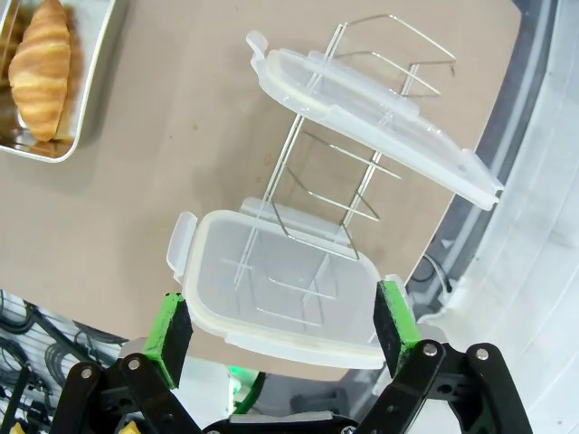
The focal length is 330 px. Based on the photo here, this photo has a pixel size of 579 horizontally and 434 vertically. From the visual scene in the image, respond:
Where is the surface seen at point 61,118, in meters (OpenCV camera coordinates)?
(-0.235, -0.109, 0.272)

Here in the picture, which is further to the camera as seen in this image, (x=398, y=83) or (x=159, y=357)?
(x=398, y=83)

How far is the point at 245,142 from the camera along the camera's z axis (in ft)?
1.032

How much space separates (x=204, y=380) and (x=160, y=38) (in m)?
0.536

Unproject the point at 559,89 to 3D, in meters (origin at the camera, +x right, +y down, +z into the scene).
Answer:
(1.241, -0.623, 1.046)

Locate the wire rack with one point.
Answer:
(297, 136)

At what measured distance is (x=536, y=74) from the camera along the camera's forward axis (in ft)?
3.826

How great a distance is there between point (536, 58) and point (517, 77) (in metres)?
0.175

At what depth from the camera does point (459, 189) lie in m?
0.185

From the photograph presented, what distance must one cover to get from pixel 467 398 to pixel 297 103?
0.148 metres

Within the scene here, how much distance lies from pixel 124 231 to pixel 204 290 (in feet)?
0.551

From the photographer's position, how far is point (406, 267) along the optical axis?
0.397 metres

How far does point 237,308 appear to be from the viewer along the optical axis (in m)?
0.227

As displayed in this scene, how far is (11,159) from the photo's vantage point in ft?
0.914

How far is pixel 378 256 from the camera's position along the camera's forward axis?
0.385m

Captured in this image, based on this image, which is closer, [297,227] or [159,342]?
[159,342]

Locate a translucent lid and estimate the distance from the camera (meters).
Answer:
(271, 270), 0.281 meters

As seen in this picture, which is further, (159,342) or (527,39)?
(527,39)

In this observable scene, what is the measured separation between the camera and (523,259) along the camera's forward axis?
3.763 feet
